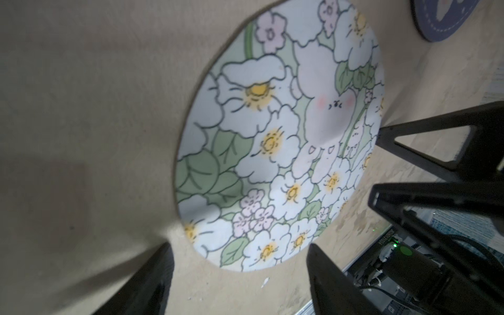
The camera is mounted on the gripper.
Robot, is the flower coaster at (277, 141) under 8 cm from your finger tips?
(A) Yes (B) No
A
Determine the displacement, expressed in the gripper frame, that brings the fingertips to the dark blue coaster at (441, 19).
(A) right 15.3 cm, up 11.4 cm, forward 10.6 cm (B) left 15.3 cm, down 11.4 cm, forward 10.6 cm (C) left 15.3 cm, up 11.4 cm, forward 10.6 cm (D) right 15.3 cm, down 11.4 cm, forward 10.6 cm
A
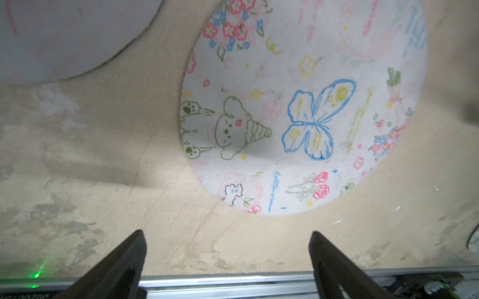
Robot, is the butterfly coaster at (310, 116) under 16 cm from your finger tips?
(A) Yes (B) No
A
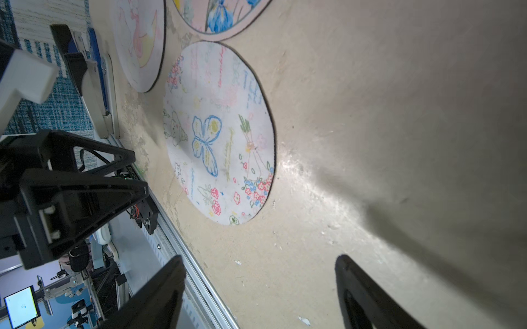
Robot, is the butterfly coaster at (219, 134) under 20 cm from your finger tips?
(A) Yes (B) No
A
